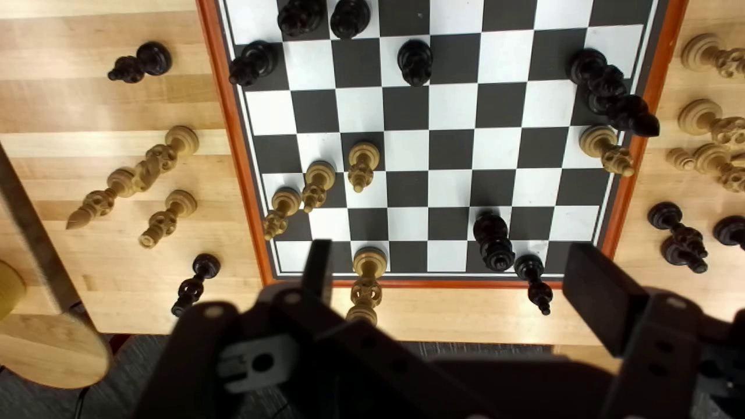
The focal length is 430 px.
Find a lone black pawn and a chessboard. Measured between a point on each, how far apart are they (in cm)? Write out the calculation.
Lone black pawn: at (416, 61), depth ≈ 30.6 cm
Chessboard: at (407, 148), depth ≈ 38.9 cm
Offset across the image ≈ 5.0 cm
Depth offset = 38.9 - 30.6 = 8.3 cm
Distance = sqrt(offset across the image^2 + depth offset^2) = sqrt(5.0^2 + 8.3^2) = 9.7 cm
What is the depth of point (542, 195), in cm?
40.3
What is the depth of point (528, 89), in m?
0.355
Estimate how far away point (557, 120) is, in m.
0.365
